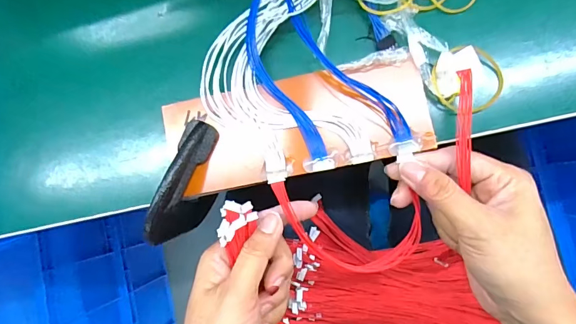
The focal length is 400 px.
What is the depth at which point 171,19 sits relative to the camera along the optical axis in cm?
51.2

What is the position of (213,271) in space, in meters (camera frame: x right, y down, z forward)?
(-0.052, 0.076, 0.279)

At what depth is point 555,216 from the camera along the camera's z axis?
0.75 metres

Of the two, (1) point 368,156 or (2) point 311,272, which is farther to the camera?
(2) point 311,272

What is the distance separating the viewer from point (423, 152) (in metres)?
0.28

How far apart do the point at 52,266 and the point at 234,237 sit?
537mm

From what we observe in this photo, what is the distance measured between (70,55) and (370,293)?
420 millimetres

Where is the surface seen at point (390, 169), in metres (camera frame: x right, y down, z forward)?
(0.074, 0.006, 0.289)

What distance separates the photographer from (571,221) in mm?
718

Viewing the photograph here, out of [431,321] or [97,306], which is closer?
[431,321]

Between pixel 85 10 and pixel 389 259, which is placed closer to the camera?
pixel 389 259

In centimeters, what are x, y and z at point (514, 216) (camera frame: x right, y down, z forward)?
(14.3, 3.5, 25.2)

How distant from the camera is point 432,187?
0.26m

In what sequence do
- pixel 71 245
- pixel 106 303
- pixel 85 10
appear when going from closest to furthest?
1. pixel 85 10
2. pixel 71 245
3. pixel 106 303

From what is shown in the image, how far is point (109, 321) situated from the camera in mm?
784

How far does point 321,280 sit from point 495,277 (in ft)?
0.57

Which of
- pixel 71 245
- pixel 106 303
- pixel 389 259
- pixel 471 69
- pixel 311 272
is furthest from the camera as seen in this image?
pixel 106 303

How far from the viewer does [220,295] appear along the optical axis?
0.865 ft

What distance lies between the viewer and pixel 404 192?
11.22 inches

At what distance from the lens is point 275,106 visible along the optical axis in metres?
0.30

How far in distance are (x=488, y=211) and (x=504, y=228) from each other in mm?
14

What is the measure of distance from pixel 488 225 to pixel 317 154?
0.12 metres

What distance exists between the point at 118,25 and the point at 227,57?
0.25 metres
